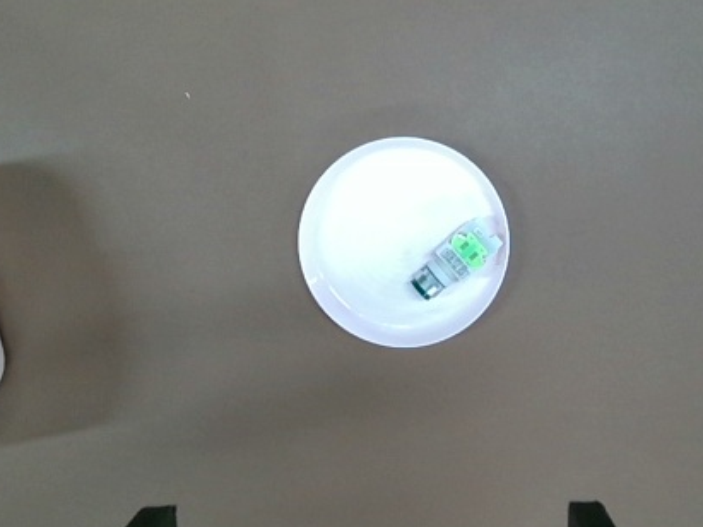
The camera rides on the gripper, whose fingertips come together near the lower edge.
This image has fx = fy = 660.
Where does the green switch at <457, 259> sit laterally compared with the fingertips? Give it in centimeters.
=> Best guess: 4.8 cm to the right.
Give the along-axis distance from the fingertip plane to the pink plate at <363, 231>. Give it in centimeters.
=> Around 43.3 cm forward.
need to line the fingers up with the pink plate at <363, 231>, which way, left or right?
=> Going by the photo, left.
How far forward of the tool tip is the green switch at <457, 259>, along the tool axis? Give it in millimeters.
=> About 411 mm along the axis.
